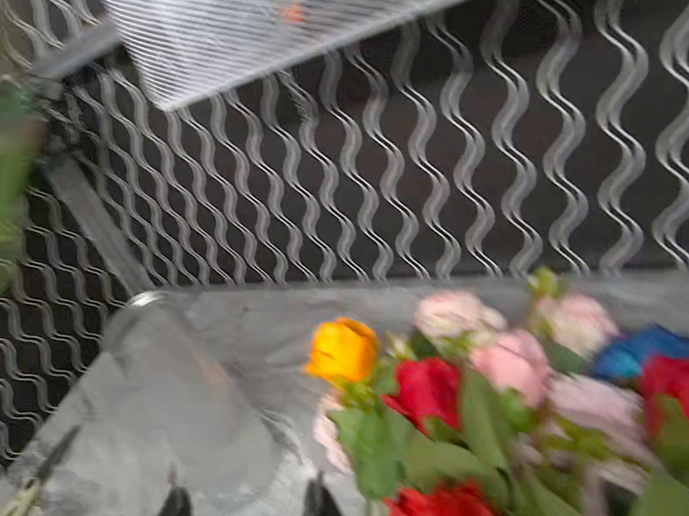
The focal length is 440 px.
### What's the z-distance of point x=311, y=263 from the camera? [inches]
It's about 26.0 inches away.

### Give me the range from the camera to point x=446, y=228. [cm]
Roughly 56.0 centimetres.

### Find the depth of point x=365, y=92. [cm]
Maybe 49.4 centimetres.

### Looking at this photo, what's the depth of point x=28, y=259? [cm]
Close to 62.2 centimetres.

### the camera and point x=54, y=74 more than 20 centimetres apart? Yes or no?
Yes.

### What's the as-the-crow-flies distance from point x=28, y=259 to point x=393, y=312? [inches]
Straight line: 22.7 inches.

